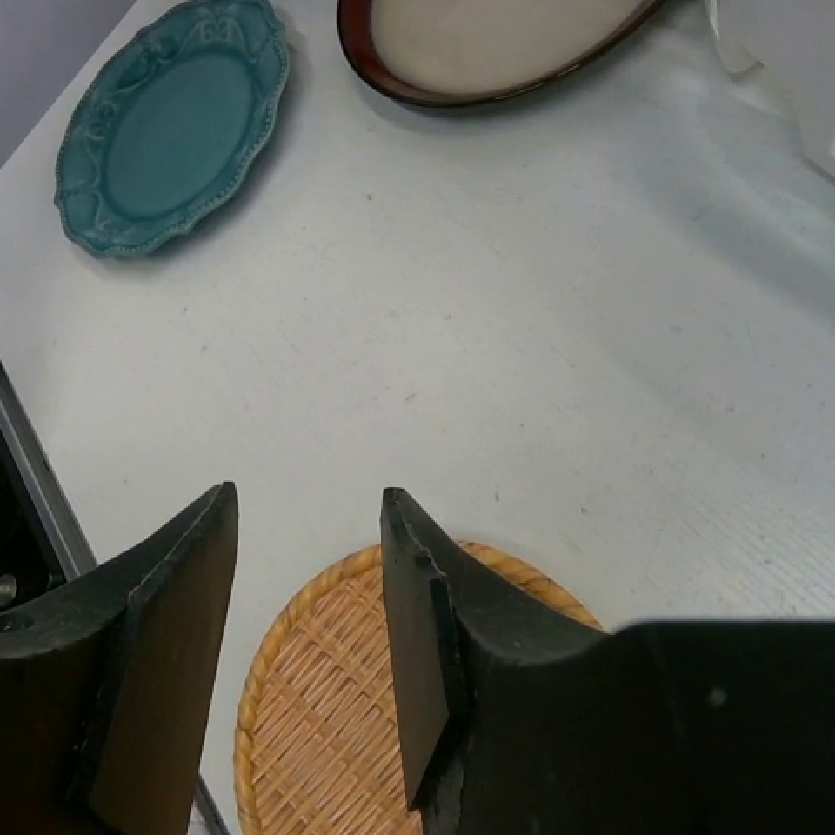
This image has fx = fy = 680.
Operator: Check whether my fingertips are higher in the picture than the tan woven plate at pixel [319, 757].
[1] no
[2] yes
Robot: 2
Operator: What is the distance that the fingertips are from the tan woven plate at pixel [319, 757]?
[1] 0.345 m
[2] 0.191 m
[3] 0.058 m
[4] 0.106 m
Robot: 2
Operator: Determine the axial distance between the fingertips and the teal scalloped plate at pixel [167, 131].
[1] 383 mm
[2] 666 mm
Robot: 1
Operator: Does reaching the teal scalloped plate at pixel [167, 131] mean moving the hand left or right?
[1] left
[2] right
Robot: 1
